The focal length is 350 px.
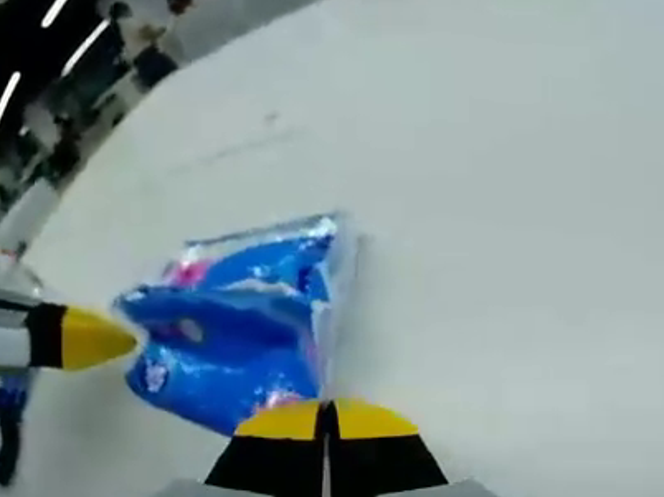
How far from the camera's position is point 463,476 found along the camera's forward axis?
0.092 m

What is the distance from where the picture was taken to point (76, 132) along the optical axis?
3846 mm

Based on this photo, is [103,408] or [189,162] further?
[189,162]

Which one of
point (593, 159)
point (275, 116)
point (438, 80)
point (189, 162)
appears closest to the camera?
point (593, 159)

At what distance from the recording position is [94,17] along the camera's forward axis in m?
3.164

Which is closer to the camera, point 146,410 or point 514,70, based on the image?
point 146,410

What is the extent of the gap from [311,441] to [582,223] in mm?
136

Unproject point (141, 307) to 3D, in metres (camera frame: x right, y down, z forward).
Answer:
(-0.101, 0.032, 0.165)

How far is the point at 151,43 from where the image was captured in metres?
2.728

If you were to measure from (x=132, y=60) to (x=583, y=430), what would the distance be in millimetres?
3963

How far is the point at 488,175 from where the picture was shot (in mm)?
163

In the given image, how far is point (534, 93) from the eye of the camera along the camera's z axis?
0.601 ft

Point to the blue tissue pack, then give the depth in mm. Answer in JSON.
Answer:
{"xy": [241, 327], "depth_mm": 150}

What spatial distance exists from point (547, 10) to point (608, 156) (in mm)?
240

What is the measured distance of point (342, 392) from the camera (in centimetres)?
13.0

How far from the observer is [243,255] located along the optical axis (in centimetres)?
18.8

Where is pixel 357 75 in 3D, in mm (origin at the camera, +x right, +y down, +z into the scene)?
(25, -161, 297)

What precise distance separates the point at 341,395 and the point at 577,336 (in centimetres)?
9.3
